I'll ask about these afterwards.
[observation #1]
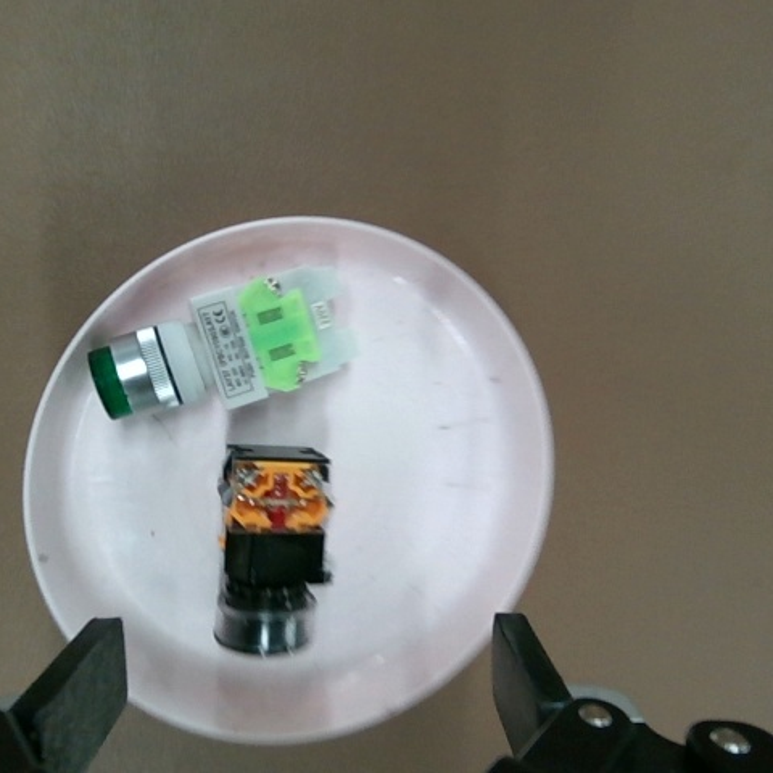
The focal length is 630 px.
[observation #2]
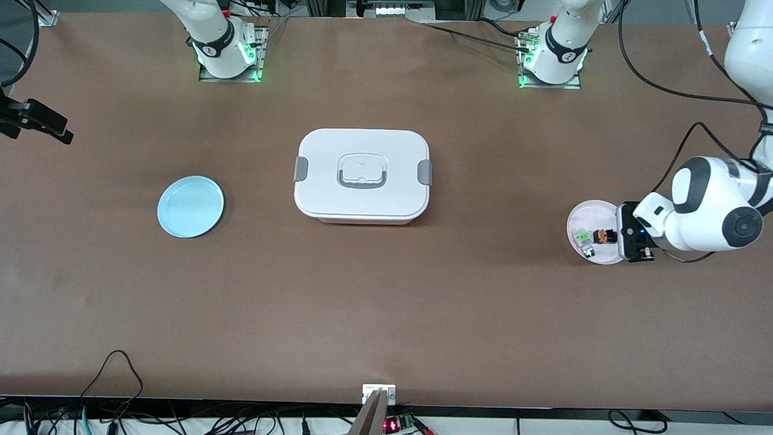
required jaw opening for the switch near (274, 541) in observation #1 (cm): 3
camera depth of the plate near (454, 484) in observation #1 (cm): 25
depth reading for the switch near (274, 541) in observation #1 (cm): 20
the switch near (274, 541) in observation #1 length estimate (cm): 7
